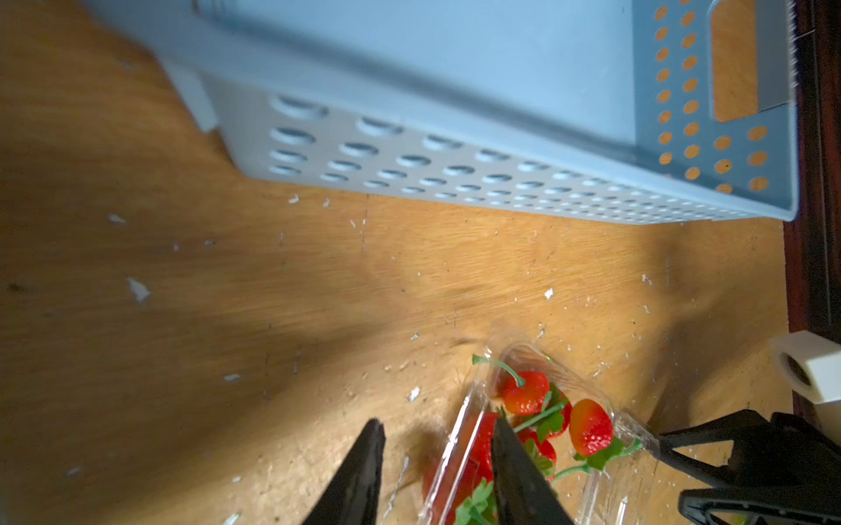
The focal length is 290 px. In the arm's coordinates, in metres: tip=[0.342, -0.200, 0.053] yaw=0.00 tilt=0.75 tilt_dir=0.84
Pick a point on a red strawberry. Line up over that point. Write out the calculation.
Red strawberry: pixel (591, 425)
Going straight down, the gripper lands at: (375, 389)
Offset right in the picture ≈ 0.125 m
Offset up in the picture ≈ -0.034 m
Picture right, in the arm's axes = (cos(yaw), sin(yaw)) = (cos(0.00), sin(0.00)) = (1.000, 0.000)
Picture up, in the arm's axes = (-sin(yaw), cos(yaw)) = (0.000, 1.000)
Move = offset right × picture right + offset up × picture up = 0.125 × (1.000, 0.000) + (-0.034) × (0.000, 1.000) = (0.125, -0.034) m
Goal = tip + move = (0.342, -0.200) + (0.125, -0.034) = (0.467, -0.234) m
Distance to move = √(0.125² + (-0.034)²) = 0.130 m
Lined up before moving (within 0.02 m)? 0.130 ≥ 0.02, so no
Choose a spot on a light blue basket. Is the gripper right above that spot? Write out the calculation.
Light blue basket: pixel (512, 79)
Going straight down, the gripper lands at: (375, 389)
Offset right in the picture ≈ 0.075 m
Offset up in the picture ≈ 0.152 m
Picture right, in the arm's axes = (cos(yaw), sin(yaw)) = (cos(0.00), sin(0.00)) = (1.000, 0.000)
Picture up, in the arm's axes = (-sin(yaw), cos(yaw)) = (0.000, 1.000)
Move = offset right × picture right + offset up × picture up = 0.075 × (1.000, 0.000) + 0.152 × (0.000, 1.000) = (0.075, 0.152) m
Goal = tip + move = (0.342, -0.200) + (0.075, 0.152) = (0.417, -0.048) m
Distance to move = √(0.075² + 0.152²) = 0.169 m
Lined up (within 0.02 m)? 0.169 ≥ 0.02, so no
